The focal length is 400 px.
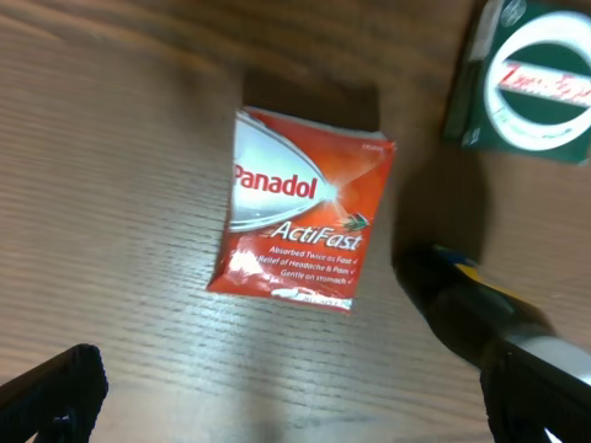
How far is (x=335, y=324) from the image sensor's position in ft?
0.77

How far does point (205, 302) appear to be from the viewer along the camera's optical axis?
8.78 inches

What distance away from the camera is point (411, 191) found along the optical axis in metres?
0.22

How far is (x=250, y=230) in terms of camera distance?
0.576ft

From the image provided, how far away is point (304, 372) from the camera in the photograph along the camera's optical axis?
240mm

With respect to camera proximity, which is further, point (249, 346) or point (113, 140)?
point (249, 346)

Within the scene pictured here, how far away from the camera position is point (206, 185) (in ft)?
0.68

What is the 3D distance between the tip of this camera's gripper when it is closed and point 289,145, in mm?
100

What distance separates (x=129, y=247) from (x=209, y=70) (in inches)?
3.98

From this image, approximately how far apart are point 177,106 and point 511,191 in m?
0.18

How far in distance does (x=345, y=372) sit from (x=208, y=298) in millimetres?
94

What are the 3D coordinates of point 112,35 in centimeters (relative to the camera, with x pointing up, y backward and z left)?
(8.9, -18.6, 8.7)

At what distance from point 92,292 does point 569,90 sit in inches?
10.15

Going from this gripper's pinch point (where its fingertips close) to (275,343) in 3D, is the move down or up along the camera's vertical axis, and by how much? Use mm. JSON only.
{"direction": "down", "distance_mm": 38}

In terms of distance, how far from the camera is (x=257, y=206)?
0.17m

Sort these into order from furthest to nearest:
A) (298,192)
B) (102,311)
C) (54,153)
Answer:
(102,311)
(54,153)
(298,192)

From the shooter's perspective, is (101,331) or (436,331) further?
(101,331)

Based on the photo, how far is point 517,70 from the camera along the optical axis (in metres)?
0.18

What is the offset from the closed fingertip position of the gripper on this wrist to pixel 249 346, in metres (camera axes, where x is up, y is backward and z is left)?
(-0.039, -0.137, 0.023)

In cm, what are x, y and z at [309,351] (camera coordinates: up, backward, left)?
(-7.7, -23.6, -0.8)

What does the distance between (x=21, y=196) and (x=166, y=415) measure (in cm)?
15.1

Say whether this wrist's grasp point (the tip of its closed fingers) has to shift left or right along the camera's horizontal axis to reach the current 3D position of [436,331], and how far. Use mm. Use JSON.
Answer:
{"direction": "right", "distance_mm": 66}

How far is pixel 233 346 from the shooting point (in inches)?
9.11

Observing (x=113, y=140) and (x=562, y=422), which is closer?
(x=562, y=422)

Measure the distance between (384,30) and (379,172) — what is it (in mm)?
74

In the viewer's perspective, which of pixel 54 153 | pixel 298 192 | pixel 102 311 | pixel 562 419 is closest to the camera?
pixel 562 419

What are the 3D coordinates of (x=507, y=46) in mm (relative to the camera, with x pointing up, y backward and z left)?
(77, -177, -93)
